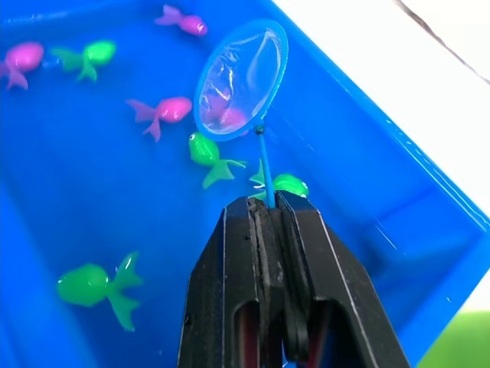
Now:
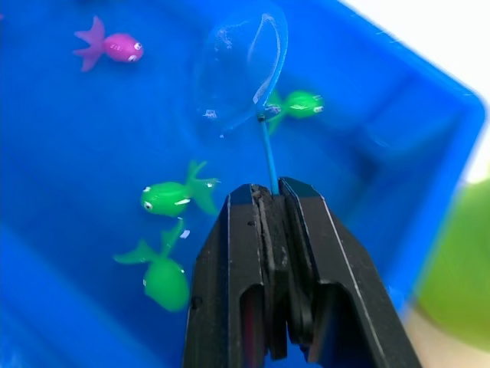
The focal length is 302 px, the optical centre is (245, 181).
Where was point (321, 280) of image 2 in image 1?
on the gripper
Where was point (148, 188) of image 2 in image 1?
moved
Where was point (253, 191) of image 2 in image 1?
on the gripper
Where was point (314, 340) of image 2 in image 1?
on the gripper
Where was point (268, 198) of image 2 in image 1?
on the gripper
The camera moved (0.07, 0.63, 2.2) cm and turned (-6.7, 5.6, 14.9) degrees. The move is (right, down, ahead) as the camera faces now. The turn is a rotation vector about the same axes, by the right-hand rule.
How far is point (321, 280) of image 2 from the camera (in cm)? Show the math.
Same point in image 1: it moves with the camera, so can't triangulate
Depth by eye ≈ 5.6 cm
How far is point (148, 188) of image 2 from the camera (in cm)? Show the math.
Same point in image 1: it moved, so can't triangulate
Depth by eye ≈ 15.7 cm
